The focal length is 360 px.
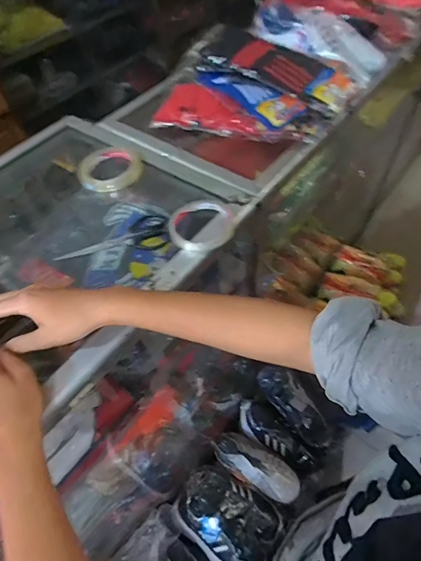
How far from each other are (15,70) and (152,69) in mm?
758

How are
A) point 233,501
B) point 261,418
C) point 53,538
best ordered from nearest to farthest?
1. point 53,538
2. point 233,501
3. point 261,418

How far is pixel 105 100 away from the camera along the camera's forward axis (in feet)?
7.032

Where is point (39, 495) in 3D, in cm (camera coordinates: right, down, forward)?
(-14.6, 18.4, 30.7)

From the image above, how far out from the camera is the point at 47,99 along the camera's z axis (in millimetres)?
1698

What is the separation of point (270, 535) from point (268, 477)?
0.143 metres

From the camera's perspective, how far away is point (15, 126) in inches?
57.07

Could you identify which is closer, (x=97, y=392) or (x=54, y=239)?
(x=97, y=392)

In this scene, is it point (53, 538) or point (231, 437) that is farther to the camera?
point (231, 437)

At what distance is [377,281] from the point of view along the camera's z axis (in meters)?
1.376

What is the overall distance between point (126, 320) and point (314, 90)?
18.89 inches

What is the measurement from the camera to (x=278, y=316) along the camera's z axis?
35.4cm

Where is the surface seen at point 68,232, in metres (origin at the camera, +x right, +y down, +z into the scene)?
(-0.240, -0.081, 0.609)

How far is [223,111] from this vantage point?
0.633 meters

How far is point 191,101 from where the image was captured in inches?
25.47

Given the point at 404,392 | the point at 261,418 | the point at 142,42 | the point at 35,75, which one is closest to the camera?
the point at 404,392

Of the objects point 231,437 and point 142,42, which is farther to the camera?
point 142,42

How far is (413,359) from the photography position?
260mm

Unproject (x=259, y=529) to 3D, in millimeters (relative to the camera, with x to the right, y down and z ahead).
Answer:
(128, 645, 931)

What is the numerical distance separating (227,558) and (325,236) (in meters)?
1.095

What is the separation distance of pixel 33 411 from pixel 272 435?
0.867 m

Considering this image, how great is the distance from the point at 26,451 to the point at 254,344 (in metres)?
0.230

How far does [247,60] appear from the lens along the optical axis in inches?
26.87
